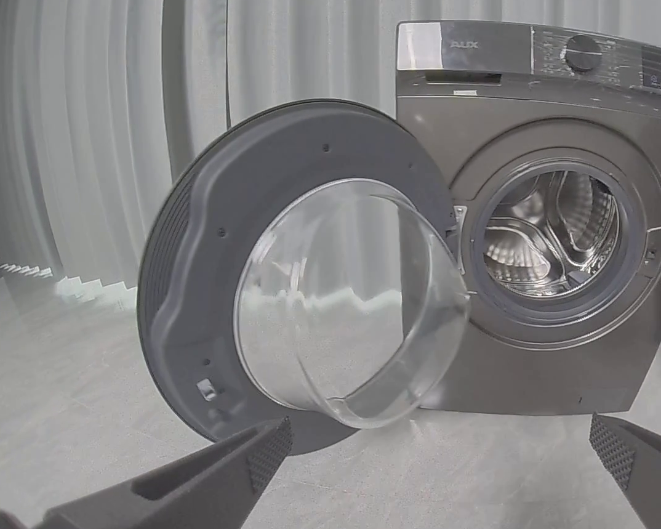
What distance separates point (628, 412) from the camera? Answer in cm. 54.3
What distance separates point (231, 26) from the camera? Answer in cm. 99.1
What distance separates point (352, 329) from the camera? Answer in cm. 41.9
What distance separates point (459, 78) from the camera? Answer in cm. 42.9
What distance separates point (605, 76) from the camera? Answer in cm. 31.8
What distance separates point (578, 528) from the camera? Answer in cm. 37.4
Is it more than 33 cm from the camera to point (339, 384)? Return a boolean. true
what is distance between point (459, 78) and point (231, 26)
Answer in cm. 96.1
